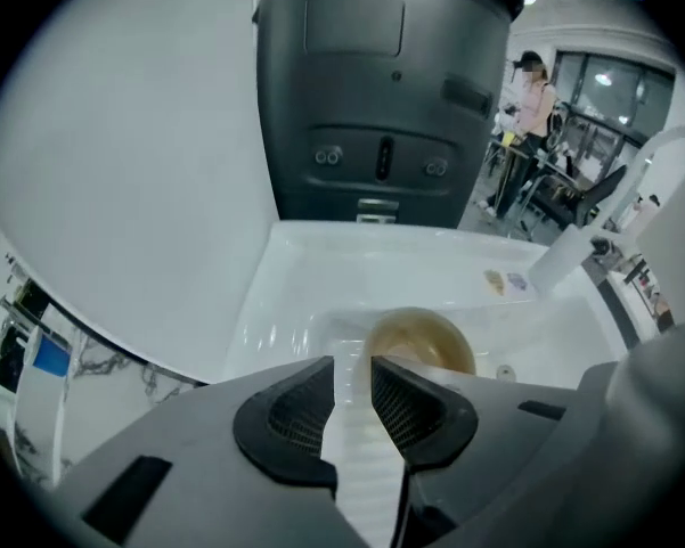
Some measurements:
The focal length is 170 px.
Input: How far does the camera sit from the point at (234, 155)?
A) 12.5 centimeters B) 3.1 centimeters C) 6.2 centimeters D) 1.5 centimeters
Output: A)
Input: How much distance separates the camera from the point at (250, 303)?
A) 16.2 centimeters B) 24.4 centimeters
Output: A)
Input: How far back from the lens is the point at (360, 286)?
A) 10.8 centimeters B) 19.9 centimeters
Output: B)
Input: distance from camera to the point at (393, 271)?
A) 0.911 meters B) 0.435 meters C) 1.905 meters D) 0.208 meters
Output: D)
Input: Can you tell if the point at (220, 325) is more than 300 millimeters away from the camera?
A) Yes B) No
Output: B)
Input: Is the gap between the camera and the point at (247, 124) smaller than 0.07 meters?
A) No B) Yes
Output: A)
